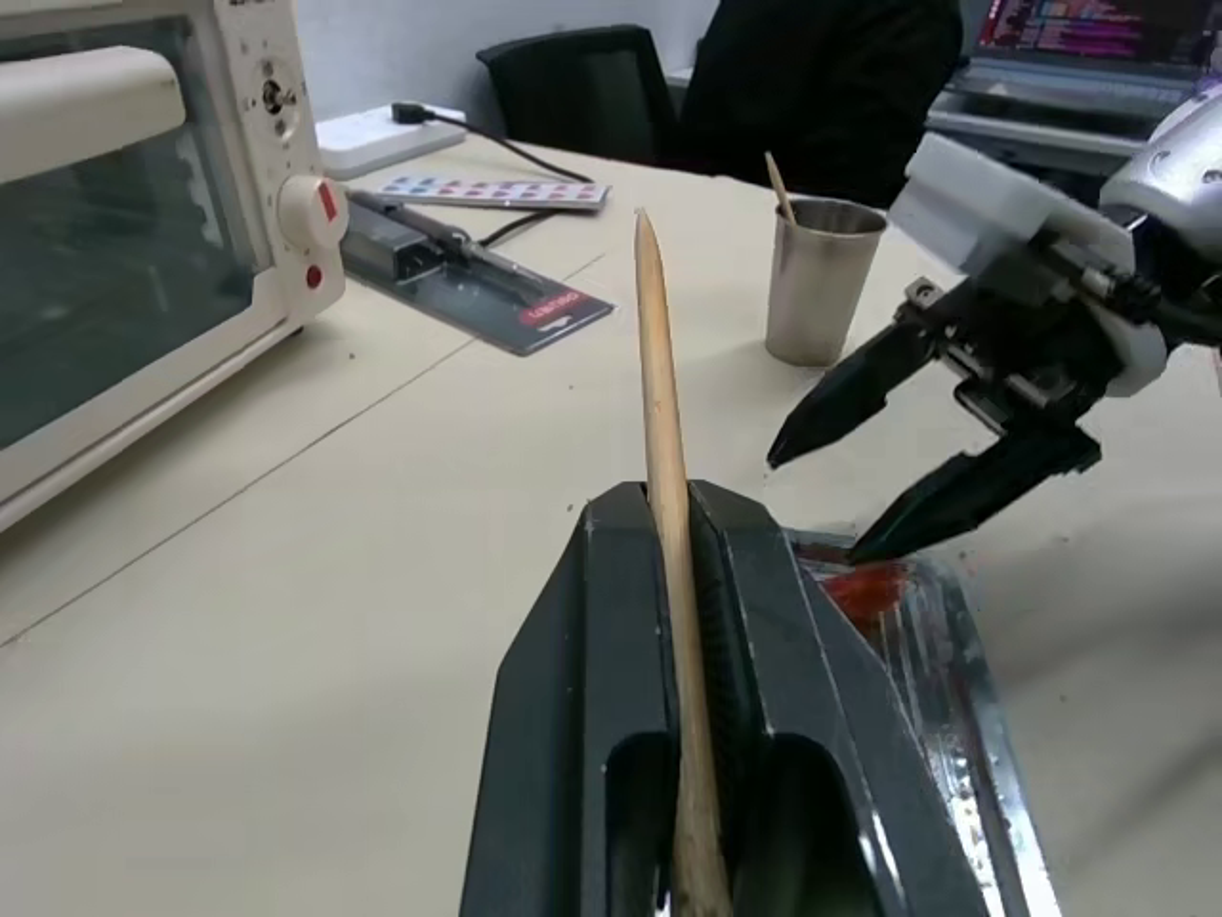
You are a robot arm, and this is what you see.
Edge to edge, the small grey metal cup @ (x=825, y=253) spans two inches.
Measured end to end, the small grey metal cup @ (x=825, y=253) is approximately four inches.
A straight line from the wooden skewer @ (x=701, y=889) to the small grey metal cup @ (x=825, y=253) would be sixteen inches long.
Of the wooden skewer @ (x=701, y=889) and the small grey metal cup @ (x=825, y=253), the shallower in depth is the wooden skewer.
